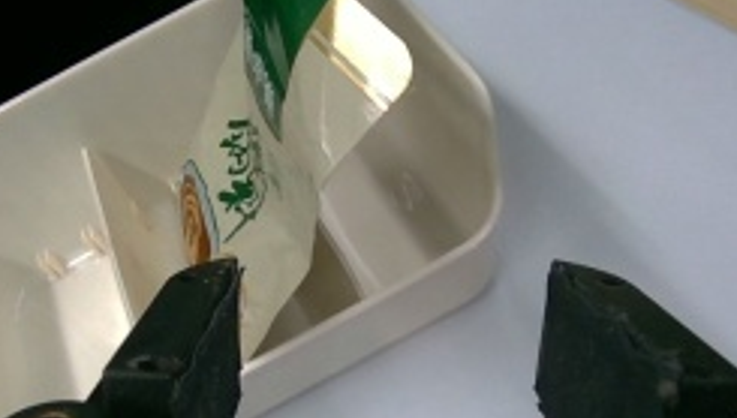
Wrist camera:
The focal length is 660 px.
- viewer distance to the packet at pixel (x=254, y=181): 23cm
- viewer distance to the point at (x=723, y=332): 24cm
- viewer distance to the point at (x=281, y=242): 20cm
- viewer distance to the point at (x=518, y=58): 34cm
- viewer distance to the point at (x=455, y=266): 23cm
